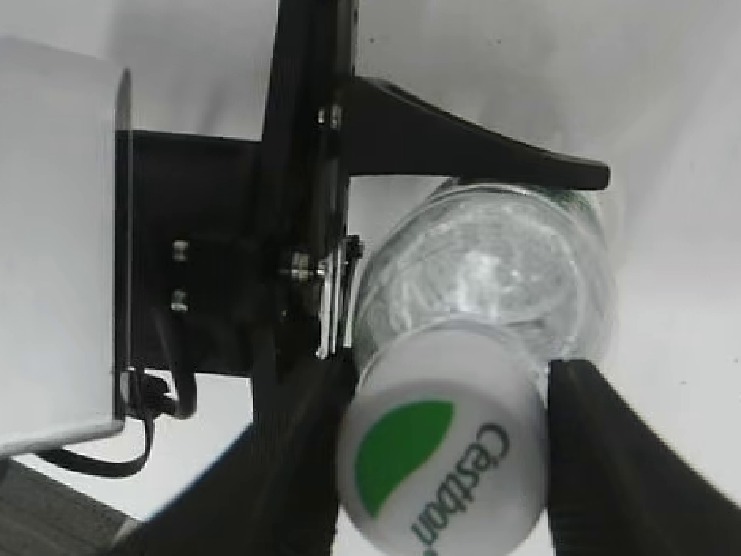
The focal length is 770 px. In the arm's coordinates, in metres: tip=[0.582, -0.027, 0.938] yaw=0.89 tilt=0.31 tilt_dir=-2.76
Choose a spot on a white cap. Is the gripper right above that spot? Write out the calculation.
White cap: pixel (443, 454)
Going straight down, the gripper lands at: (446, 419)
Error right in the image ≈ 0.003 m
Error up in the image ≈ 0.004 m
Image right, in the arm's axes = (cos(yaw), sin(yaw)) = (cos(0.89), sin(0.89)) = (0.629, 0.777)
Image up, in the arm's axes = (-sin(yaw), cos(yaw)) = (-0.777, 0.629)
Move = error right * image right + error up * image up = 0.003 * (0.629, 0.777) + 0.004 * (-0.777, 0.629) = (-0.001, 0.005) m
Target = tip + move = (0.582, -0.027) + (-0.001, 0.005) = (0.581, -0.022) m
Length of the move = sqrt((-0.001)^2 + 0.005^2) = 0.005 m
Lined up (within 0.02 m)? 0.005 < 0.02, so yes
